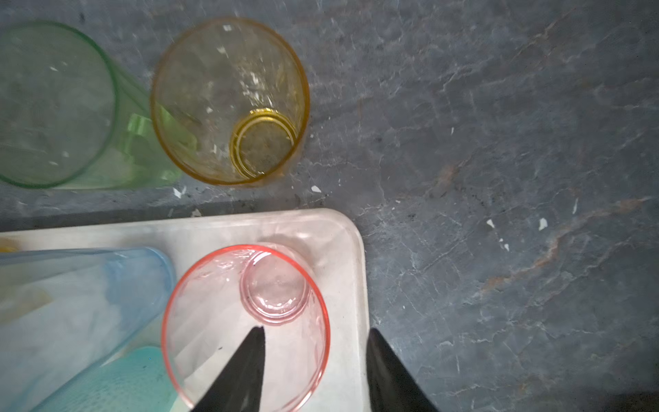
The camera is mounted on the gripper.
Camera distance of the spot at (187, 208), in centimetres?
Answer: 21.1 cm.
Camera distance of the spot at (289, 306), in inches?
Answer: 8.1 in.
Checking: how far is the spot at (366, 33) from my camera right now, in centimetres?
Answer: 21.4 cm.
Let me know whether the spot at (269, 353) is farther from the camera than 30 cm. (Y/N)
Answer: N.
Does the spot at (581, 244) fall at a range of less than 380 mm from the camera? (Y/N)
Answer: Y.
